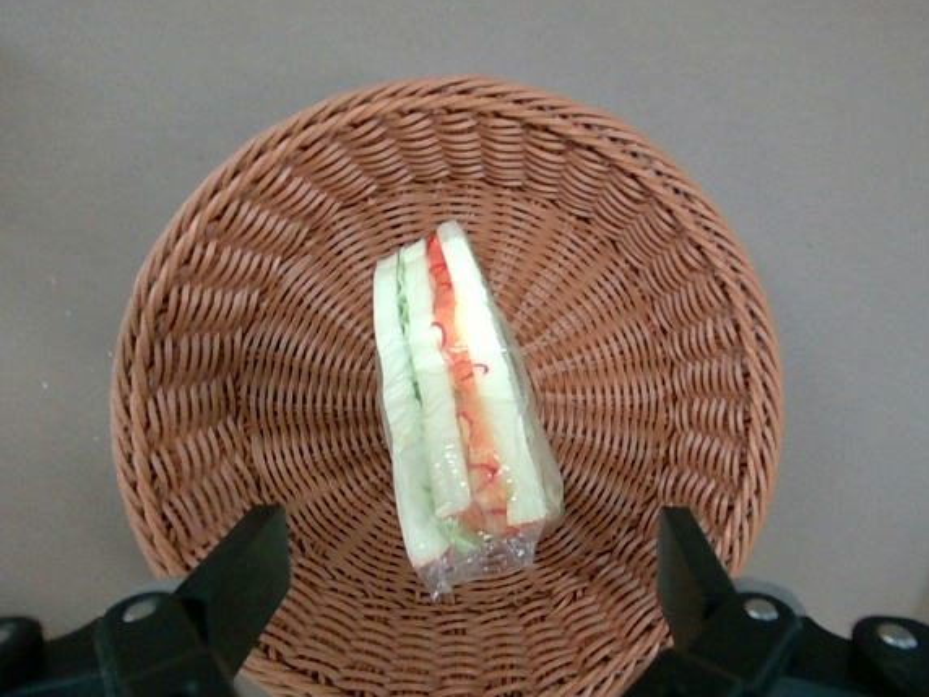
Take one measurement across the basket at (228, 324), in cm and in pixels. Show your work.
True size ≈ 29.0 cm
Edges: (112, 386), (780, 386)
Size in pixels = 780 - 112 = 668 px
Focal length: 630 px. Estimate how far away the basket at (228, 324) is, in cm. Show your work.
Distance from the camera = focal length * true size / size in pixels = 630 * 29.0 / 668 = 27.4 cm
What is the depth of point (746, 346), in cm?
27.5
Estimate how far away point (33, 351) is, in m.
0.316
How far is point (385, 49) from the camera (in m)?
0.321
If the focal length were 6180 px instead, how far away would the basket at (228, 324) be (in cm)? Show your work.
Distance from the camera = focal length * true size / size in pixels = 6180 * 29.0 / 668 = 268.3 cm
